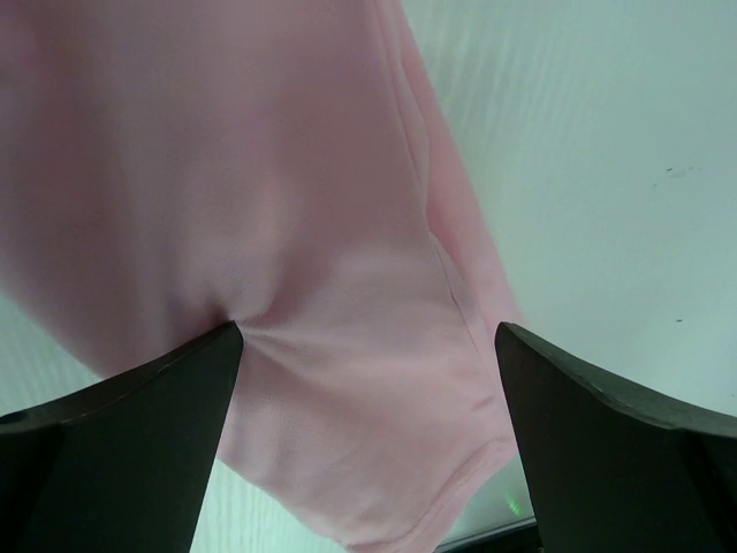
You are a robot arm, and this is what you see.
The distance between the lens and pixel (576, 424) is 9 cm.
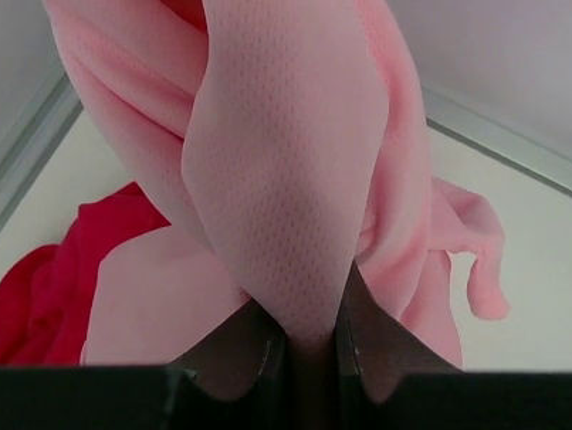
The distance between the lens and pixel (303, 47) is 9 cm.
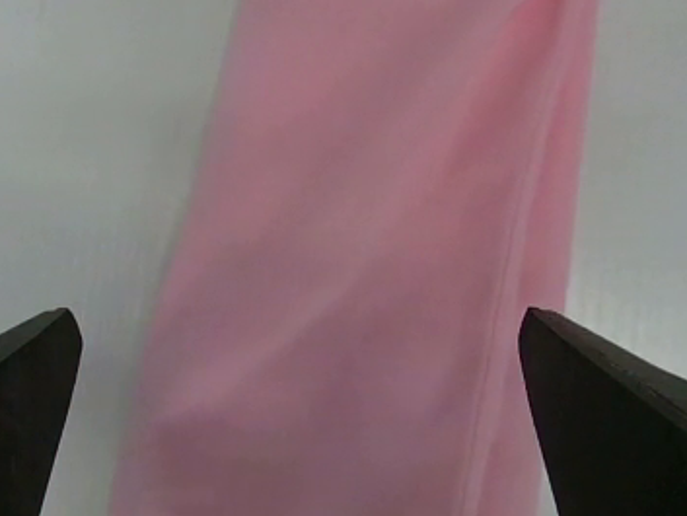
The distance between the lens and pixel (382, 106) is 26 cm.
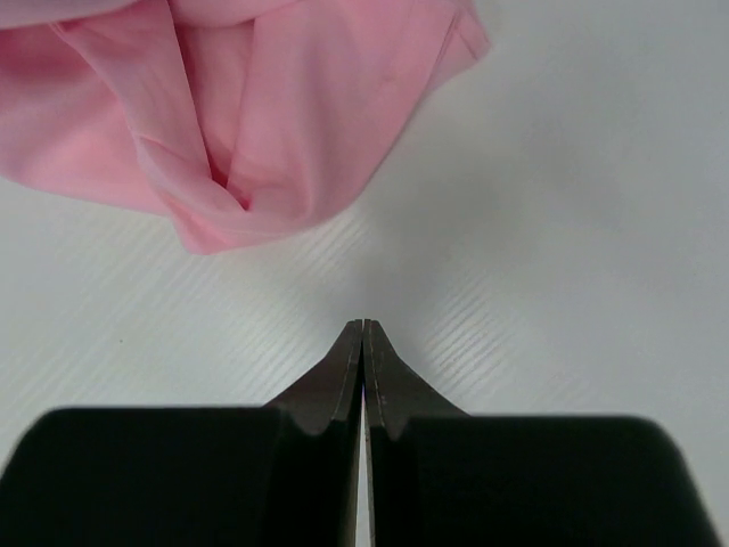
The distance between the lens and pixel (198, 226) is 18 cm.
